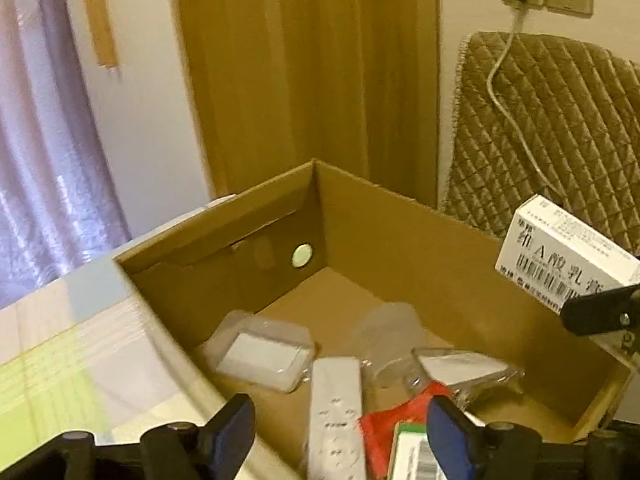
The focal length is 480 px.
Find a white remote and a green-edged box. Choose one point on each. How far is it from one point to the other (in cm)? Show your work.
White remote: at (336, 430), depth ≈ 33.4 cm
Green-edged box: at (412, 479), depth ≈ 20.7 cm
Gap in the image plane ≈ 3.9 cm
Depth gap = 33.4 − 20.7 = 12.7 cm
Total distance = √(gap in the image plane² + depth gap²) = √(3.9² + 12.7²) = 13.3 cm
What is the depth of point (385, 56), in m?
0.754
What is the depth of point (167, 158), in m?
0.770
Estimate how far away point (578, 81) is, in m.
0.601
